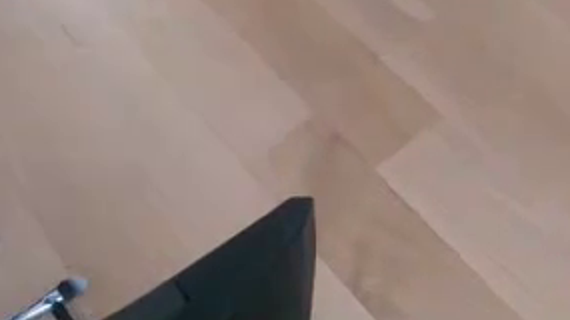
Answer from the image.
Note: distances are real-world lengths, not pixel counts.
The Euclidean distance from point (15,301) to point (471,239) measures 21.1 cm.
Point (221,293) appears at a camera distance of 7.3 cm.
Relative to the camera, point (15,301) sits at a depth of 32.4 cm.
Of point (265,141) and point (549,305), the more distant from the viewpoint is point (265,141).
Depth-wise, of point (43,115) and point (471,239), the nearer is point (471,239).
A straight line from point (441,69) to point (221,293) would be 29.5 cm long.
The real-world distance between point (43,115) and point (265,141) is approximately 12.6 cm.
